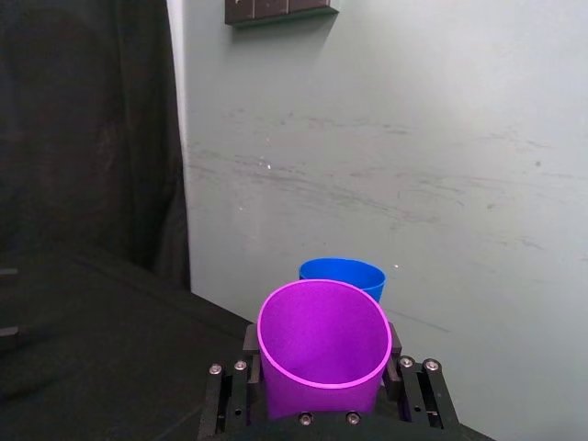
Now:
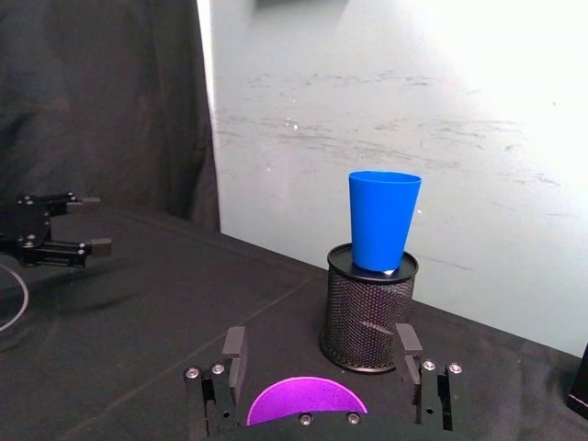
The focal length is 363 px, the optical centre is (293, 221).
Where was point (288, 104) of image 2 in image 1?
[261, 142]
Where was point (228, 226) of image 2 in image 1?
[197, 266]
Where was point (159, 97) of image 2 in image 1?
[125, 130]
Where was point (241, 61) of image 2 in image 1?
[214, 94]
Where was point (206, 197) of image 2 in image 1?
[175, 233]
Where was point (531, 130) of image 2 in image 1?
[514, 190]
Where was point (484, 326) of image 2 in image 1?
[463, 428]
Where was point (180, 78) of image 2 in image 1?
[149, 110]
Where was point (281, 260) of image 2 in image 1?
[240, 326]
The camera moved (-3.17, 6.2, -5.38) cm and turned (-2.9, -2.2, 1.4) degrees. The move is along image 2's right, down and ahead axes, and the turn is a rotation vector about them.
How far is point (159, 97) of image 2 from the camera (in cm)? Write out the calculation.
Match in image 1: (125, 130)
Lens distortion: small
With the camera's turn undone = (125, 130) rotated by (2.9, 2.2, -1.4) degrees = (137, 116)
Shift in x = 137 - 159 = -22 px
Pixels from centre = 137 - 293 = -156 px
Depth = (focal length × move right - pixels from centre × move ahead) / shift = (363 × (-3.17) - (-156) × (-5.38)) / (-22) = (-1150.71 - 839.28) / (-22) = -1989.99 / (-22) = 90.5 cm
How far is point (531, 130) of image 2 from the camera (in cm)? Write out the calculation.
Match in image 1: (514, 190)
Lens distortion: small
With the camera's turn undone = (514, 190) rotated by (2.9, 2.2, -1.4) degrees = (534, 165)
Shift in y = 165 - 130 = 35 px
Pixels from centre = 165 - 221 = -56 px
Depth = (focal length × move down - pixels from centre × move ahead) / shift = (363 × 6.2 - (-56) × (-5.38)) / 35 = (2250.6 - 301.28) / 35 = 1949.32 / 35 = 55.7 cm
